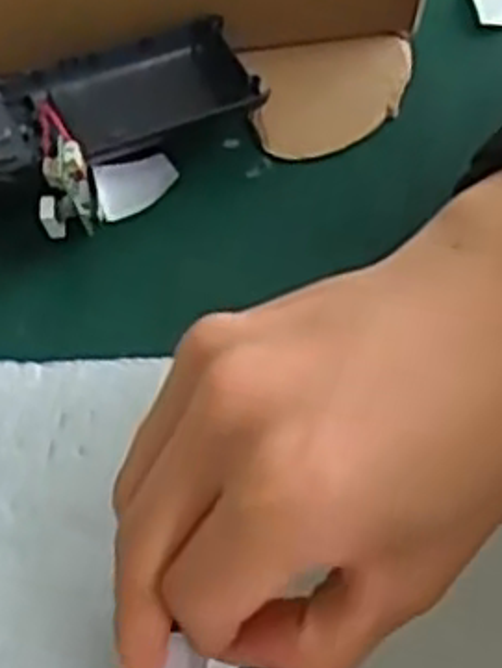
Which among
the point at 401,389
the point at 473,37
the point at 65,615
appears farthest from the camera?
the point at 473,37

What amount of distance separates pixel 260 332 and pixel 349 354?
0.76 inches

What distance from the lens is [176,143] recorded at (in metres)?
0.40

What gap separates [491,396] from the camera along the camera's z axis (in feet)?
0.77

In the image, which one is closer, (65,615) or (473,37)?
(65,615)

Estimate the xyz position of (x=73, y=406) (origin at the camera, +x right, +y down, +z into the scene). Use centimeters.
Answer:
(-5.3, 2.2, 33.2)

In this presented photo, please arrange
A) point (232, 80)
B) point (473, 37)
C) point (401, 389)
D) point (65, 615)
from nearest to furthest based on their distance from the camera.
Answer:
point (401, 389) < point (65, 615) < point (232, 80) < point (473, 37)

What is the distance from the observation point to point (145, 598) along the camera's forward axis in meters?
0.25

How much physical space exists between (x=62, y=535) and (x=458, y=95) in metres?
0.23

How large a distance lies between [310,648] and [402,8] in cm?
25.8

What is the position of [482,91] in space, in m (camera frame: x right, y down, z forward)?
(0.086, -0.090, 0.430)

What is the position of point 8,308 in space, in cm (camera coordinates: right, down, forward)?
(-7.8, -0.8, 36.0)

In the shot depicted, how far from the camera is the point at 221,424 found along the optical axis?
0.724ft

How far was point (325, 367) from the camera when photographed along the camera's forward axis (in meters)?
0.23

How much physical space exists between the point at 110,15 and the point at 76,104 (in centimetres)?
3.4

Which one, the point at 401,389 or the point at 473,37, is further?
the point at 473,37

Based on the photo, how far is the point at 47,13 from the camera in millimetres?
390

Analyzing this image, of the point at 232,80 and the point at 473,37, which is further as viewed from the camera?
the point at 473,37

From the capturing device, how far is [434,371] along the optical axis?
0.759ft

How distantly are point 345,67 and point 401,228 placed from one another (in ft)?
0.23

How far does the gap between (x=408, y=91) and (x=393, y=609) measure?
9.19 inches

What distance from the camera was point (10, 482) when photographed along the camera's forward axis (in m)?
0.32

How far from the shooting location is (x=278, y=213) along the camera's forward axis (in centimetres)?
39.3
